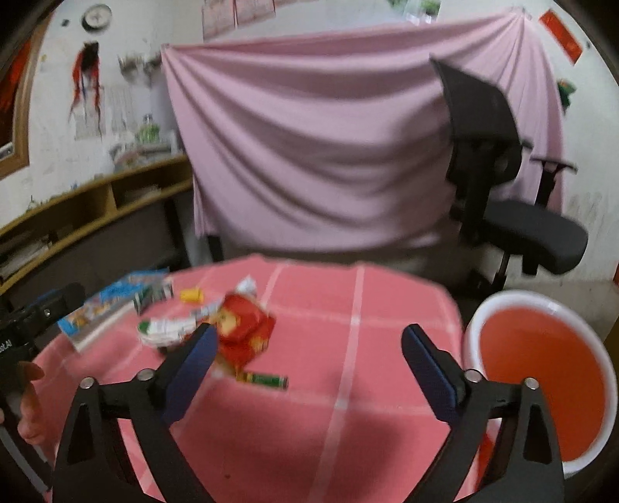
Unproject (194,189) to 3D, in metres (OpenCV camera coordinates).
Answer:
(-0.525, -0.319, 0.982)

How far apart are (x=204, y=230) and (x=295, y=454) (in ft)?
3.715

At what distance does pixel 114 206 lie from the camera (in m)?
0.602

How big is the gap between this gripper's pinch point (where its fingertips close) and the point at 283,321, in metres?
0.117

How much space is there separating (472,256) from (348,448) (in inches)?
45.37

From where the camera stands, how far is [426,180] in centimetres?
82.2

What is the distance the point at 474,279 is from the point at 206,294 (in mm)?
1130

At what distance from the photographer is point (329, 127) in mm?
807

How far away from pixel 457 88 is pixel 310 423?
0.852 meters

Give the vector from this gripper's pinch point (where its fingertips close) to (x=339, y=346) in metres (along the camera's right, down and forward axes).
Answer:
(0.028, 0.044, 0.075)

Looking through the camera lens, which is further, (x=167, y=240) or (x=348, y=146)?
(x=167, y=240)

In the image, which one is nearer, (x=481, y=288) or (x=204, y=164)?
(x=481, y=288)

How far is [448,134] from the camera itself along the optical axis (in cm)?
70.4

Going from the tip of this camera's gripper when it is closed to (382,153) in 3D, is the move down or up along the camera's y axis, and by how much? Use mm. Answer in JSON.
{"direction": "up", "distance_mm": 434}

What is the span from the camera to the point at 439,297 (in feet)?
0.845

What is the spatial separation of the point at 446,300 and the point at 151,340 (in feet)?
1.020

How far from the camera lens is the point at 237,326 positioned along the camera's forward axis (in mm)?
187

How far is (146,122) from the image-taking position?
822 mm

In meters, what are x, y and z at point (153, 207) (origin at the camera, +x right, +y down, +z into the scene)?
(-0.873, -0.286, 1.129)

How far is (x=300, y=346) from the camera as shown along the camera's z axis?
0.208 m

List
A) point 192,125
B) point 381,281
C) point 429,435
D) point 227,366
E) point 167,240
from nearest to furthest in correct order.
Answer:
point 429,435
point 227,366
point 381,281
point 192,125
point 167,240

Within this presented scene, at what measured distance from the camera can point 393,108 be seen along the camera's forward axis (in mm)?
735

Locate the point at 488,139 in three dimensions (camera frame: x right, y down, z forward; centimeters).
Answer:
(39.2, -25.7, 35.6)

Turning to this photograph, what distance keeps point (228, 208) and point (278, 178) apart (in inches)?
10.44

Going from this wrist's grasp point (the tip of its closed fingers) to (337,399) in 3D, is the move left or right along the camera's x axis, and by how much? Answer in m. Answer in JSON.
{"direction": "right", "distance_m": 0.021}

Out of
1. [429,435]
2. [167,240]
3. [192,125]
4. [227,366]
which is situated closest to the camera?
[429,435]

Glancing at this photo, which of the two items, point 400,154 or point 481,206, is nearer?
point 481,206
